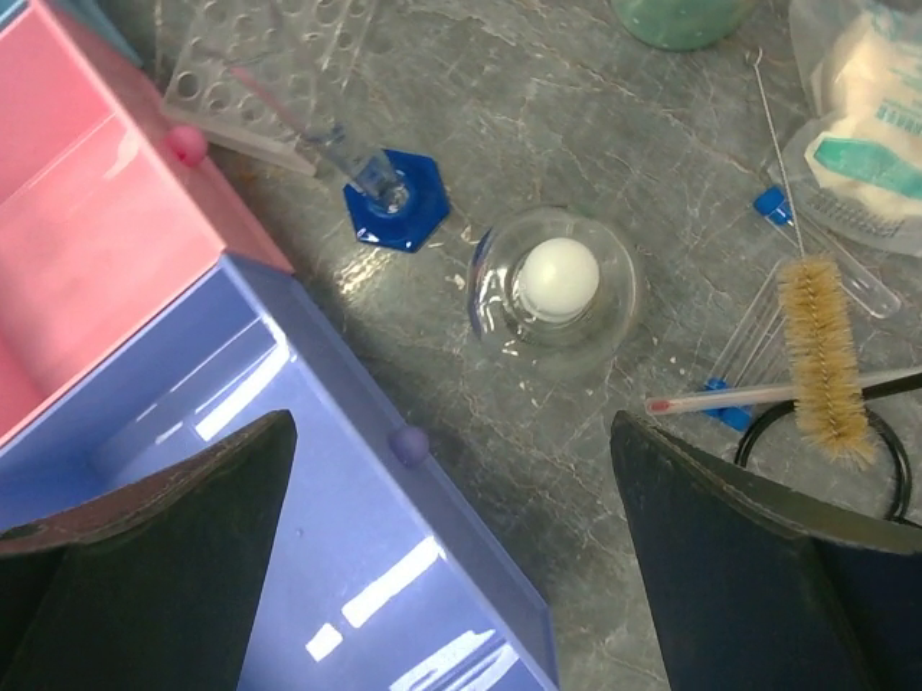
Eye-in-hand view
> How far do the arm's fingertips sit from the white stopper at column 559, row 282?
~70 mm
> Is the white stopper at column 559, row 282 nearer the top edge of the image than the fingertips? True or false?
True
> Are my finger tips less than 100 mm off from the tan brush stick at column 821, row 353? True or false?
False
